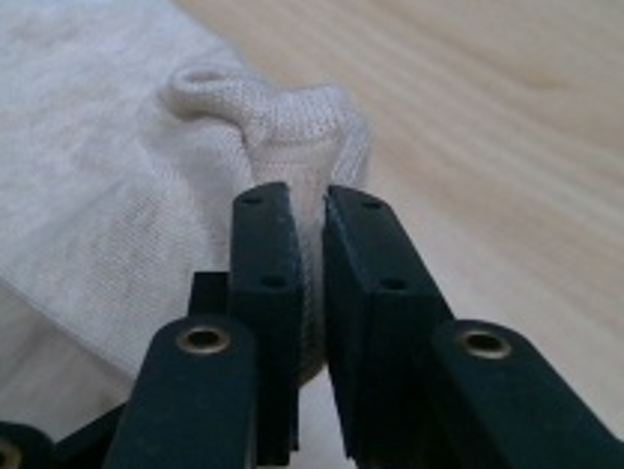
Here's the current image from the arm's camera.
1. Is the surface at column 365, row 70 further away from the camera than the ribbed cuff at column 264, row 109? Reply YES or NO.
YES
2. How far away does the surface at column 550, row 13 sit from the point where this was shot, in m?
0.263
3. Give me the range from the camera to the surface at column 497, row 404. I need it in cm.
6.3
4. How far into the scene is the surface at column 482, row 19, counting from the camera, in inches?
10.0
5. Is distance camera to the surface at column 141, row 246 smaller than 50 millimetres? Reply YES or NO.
NO
